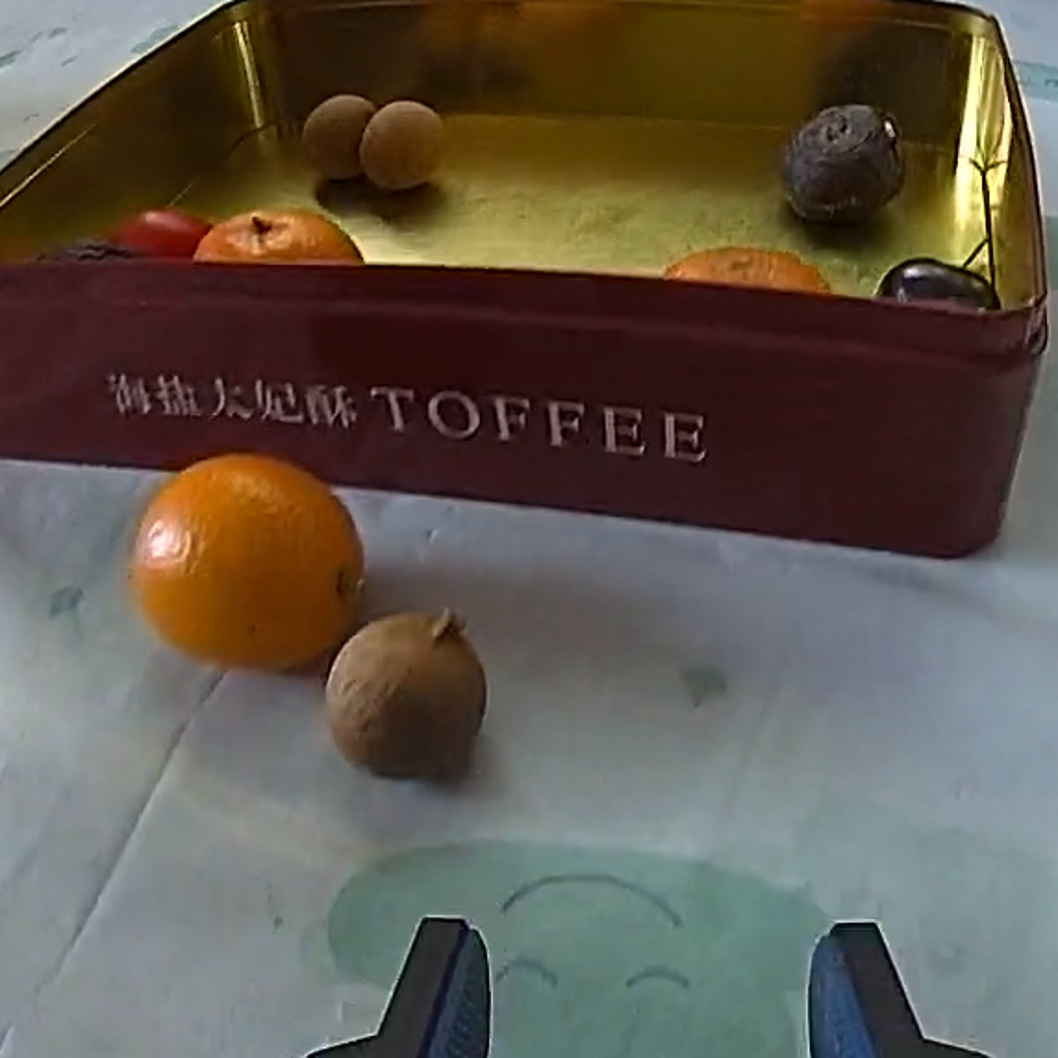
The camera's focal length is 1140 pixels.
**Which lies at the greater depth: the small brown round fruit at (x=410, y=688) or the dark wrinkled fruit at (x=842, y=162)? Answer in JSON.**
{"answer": "dark wrinkled fruit"}

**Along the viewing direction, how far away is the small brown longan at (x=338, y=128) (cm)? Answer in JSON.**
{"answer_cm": 29.7}

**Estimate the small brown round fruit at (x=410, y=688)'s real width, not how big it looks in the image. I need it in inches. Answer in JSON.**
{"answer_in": 0.9}

